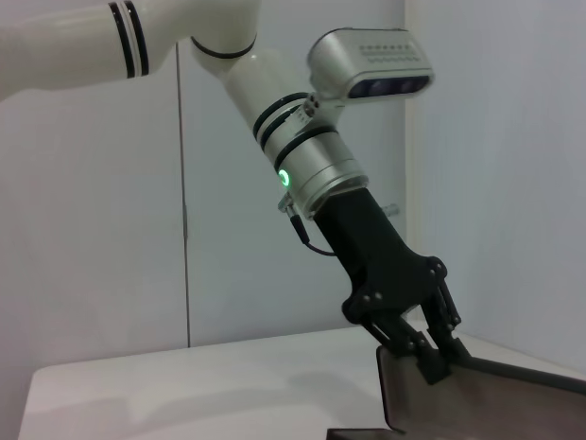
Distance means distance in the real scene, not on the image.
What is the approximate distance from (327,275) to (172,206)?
0.826 feet

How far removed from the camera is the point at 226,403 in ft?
1.86

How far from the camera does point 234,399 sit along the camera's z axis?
0.57 meters

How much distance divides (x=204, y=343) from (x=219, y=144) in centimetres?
26.5

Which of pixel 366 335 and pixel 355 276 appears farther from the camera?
pixel 366 335

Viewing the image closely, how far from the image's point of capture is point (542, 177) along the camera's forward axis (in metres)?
0.66

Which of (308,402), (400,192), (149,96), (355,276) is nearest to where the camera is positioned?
(355,276)

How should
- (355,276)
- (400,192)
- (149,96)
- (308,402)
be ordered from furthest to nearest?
(400,192) > (149,96) > (308,402) > (355,276)

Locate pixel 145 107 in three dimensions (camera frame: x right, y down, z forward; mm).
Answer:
(-180, -137, 701)

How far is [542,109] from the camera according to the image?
64.7 cm

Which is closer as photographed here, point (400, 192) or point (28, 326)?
point (28, 326)

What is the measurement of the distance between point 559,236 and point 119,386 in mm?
512

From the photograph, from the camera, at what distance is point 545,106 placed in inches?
25.33

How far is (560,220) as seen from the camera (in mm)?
644

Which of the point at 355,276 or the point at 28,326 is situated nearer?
the point at 355,276

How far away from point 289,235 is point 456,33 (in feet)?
1.14

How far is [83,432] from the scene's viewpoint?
0.50 m

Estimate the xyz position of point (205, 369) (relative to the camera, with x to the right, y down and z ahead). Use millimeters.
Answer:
(-102, 174, 670)

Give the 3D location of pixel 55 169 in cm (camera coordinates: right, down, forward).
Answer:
(-27.4, -5.8, 67.0)

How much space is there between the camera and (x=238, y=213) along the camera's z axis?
0.77m

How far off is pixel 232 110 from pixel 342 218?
41.1 centimetres

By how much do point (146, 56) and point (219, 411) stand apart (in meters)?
0.33

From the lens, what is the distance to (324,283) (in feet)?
2.75
